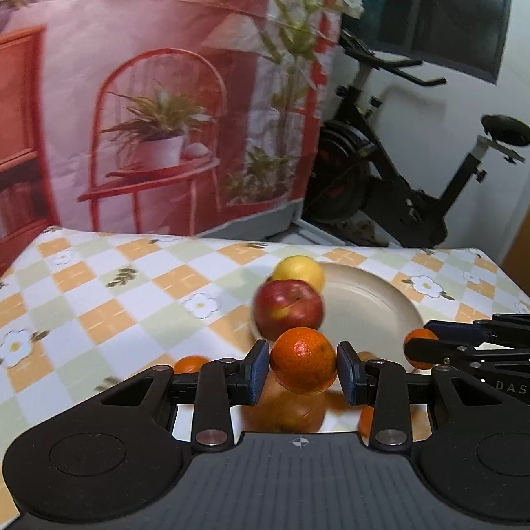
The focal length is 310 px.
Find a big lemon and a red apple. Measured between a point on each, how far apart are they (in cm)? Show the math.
Big lemon: at (294, 267), depth ≈ 33.5 cm
Red apple: at (283, 304), depth ≈ 27.7 cm
Difference across the image ≈ 3.7 cm
Depth difference = 33.5 - 27.7 = 5.8 cm
Distance = sqrt(difference across the image^2 + depth difference^2) = sqrt(3.7^2 + 5.8^2) = 6.9 cm
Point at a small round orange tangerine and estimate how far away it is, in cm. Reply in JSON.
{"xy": [303, 359], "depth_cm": 14.8}
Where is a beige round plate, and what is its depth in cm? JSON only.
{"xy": [367, 313], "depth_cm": 36.9}
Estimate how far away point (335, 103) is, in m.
1.229
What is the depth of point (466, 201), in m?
1.289
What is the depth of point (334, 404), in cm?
26.6
